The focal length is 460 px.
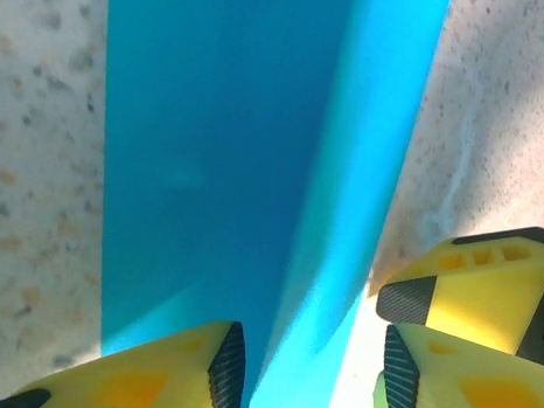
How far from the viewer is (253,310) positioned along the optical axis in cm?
12.9

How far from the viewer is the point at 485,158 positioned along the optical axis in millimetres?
204

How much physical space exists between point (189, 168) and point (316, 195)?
4.4 centimetres

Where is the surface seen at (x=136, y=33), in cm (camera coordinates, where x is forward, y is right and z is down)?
(7.5, -2.2, -2.8)

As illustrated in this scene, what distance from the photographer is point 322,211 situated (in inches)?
5.16

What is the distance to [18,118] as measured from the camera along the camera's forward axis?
6.9cm

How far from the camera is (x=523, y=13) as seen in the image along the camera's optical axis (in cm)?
17.1

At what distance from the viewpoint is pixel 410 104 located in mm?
139

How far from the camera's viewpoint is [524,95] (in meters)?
0.207

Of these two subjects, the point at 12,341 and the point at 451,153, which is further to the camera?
the point at 451,153

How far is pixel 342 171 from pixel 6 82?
87 millimetres

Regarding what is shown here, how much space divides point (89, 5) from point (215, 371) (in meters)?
0.058

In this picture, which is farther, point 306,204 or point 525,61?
point 525,61

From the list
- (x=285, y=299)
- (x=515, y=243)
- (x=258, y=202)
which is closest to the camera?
(x=258, y=202)

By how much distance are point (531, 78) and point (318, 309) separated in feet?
0.502

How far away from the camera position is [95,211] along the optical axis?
8.4 cm

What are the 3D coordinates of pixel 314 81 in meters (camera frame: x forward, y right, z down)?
(0.107, 0.010, -0.029)

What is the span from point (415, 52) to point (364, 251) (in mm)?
69

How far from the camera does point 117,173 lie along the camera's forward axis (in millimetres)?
83

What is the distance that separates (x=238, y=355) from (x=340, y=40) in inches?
2.92

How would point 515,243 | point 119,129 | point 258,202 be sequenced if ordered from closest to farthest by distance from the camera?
point 119,129
point 258,202
point 515,243

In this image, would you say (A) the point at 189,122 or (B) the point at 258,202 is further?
(B) the point at 258,202

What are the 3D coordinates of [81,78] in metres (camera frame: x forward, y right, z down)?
(0.072, -0.030, -0.020)
